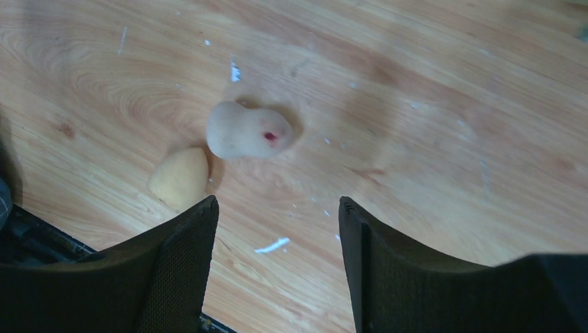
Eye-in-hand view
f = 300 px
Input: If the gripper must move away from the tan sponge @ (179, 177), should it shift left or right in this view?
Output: right
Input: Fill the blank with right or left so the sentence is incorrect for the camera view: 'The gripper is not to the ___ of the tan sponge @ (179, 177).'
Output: right
